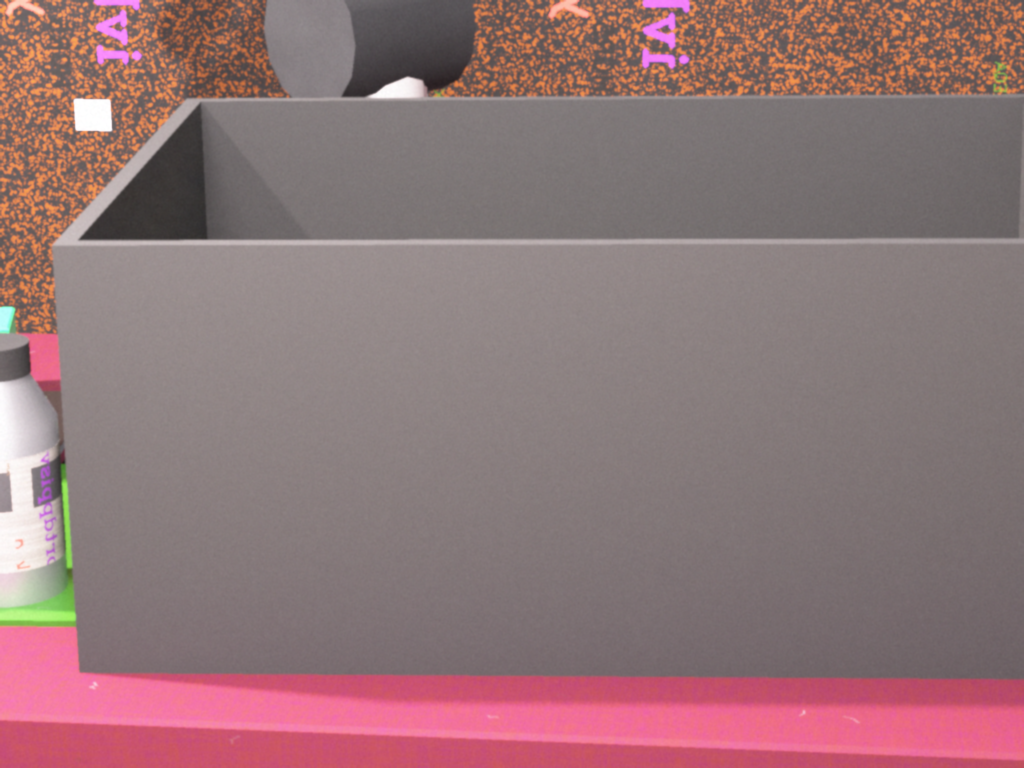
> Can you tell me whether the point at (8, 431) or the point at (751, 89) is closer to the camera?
the point at (8, 431)
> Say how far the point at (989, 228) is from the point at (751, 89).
43.8 centimeters
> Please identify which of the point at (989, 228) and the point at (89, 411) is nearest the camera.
the point at (89, 411)
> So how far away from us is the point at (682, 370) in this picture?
102.4 centimeters
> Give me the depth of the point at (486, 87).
173.9 centimeters
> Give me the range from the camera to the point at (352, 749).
101.8 centimeters
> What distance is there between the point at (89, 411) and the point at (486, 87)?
73.9 centimeters
